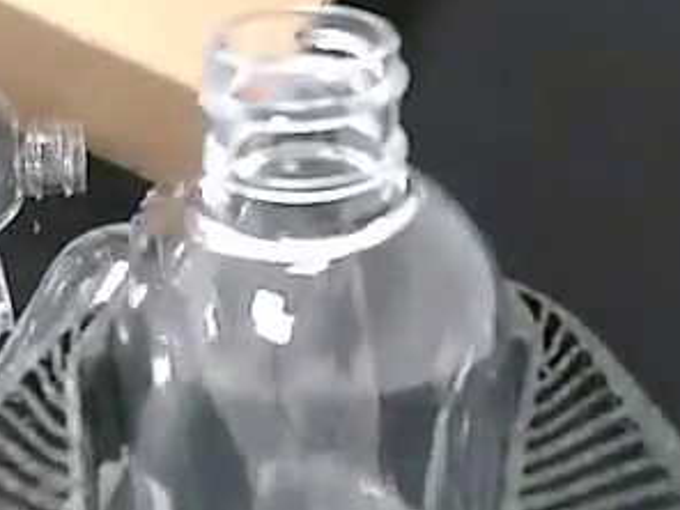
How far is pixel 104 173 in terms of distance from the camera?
0.911 feet

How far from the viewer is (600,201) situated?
30.1 centimetres

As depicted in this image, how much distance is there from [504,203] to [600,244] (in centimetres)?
2.9

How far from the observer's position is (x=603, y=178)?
0.998ft

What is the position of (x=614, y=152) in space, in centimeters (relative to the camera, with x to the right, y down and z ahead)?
(8.2, -3.0, 30.9)

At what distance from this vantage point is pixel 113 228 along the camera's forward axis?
27.1 centimetres

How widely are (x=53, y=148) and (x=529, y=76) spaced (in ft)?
0.47

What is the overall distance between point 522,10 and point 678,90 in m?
0.06

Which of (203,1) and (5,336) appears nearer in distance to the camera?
(5,336)

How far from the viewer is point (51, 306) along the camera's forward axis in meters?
0.26

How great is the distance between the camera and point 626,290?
291 mm

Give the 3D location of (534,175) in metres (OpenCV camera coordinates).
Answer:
(0.056, -0.023, 0.300)

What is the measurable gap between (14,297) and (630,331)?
16.1cm

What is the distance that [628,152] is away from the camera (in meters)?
0.31

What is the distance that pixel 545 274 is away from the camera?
28.8cm
